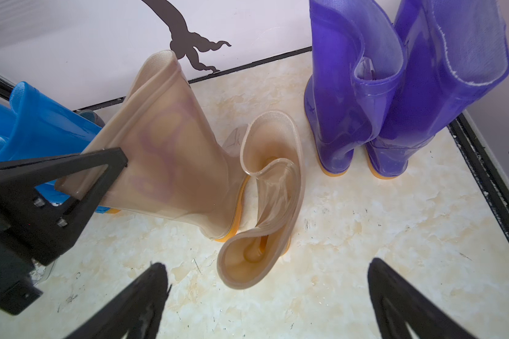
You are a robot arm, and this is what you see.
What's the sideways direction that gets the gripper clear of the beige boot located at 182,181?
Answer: right
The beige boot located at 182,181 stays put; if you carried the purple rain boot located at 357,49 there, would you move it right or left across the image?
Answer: left
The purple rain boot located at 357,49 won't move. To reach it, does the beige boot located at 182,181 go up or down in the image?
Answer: up
